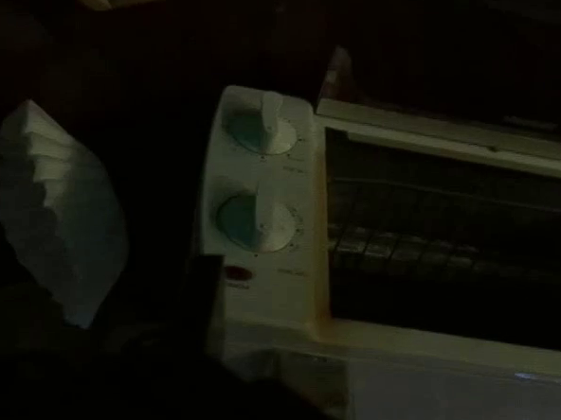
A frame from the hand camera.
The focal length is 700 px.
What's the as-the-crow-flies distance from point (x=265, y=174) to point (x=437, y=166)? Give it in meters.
My estimate is 0.148m.

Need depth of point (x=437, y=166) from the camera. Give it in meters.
It's roughly 0.487m from the lens.

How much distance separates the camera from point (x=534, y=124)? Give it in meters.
The camera is 0.492m from point (x=534, y=124).

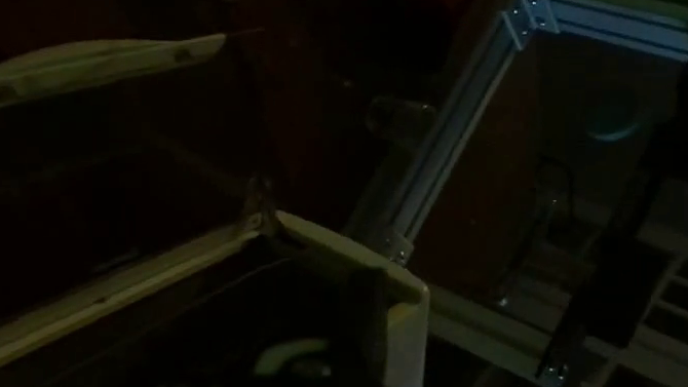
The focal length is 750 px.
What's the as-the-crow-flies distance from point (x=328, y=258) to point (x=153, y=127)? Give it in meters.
My estimate is 0.168m.

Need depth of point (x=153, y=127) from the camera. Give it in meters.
It's roughly 0.584m from the lens.

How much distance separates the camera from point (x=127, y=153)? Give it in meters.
The camera is 0.575m from point (x=127, y=153).

